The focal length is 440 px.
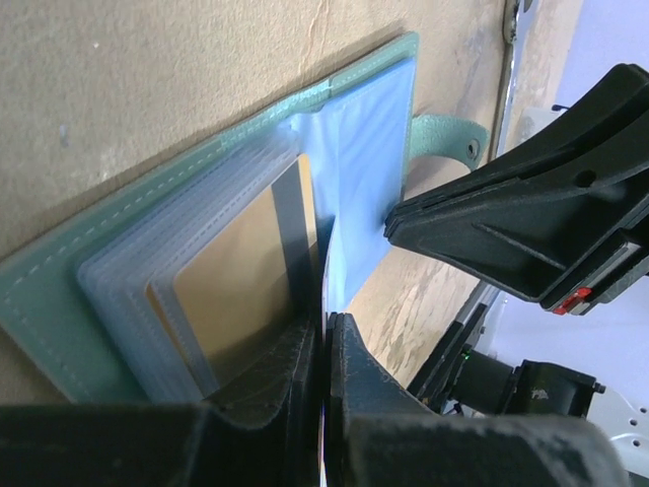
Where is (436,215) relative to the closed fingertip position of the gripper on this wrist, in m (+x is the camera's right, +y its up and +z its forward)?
(0.047, 0.037, 0.039)

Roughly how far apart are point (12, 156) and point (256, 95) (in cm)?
6.0

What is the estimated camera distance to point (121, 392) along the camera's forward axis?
0.107 metres

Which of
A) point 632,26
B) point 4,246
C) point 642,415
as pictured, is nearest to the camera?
point 4,246

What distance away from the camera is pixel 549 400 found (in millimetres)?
425

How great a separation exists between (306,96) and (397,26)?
0.204ft

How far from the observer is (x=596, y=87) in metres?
0.184

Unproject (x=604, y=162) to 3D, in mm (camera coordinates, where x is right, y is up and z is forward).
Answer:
(109, 31, 163)

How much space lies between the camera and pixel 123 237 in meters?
0.094

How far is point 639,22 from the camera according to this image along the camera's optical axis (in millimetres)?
488

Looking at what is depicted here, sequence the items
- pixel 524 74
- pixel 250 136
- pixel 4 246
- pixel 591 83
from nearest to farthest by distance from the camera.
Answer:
pixel 4 246 < pixel 250 136 < pixel 524 74 < pixel 591 83

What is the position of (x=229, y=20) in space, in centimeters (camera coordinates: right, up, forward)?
(-2.2, 5.2, 10.3)

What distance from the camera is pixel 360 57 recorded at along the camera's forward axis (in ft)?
0.499

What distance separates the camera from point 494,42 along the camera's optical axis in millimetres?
265

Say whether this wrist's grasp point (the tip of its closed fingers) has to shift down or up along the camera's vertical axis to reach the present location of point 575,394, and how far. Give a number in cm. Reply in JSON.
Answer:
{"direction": "down", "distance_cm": 12.6}

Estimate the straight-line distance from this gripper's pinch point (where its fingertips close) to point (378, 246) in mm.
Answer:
66

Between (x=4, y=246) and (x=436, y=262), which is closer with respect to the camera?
(x=4, y=246)

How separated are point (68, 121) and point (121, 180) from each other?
0.016 metres

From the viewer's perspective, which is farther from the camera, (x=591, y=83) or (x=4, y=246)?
(x=591, y=83)

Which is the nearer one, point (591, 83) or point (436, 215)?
point (436, 215)

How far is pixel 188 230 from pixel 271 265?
0.031 m

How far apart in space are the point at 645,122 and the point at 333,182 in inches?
4.86

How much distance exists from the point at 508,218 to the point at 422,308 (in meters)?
0.167

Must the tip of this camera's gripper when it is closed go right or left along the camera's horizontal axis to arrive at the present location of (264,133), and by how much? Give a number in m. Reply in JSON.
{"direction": "left", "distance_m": 0.018}

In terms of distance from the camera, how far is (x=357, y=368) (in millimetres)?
91

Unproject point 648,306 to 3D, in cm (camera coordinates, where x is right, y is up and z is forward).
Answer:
(48.5, -9.5, 62.1)

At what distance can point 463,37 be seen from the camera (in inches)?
8.81
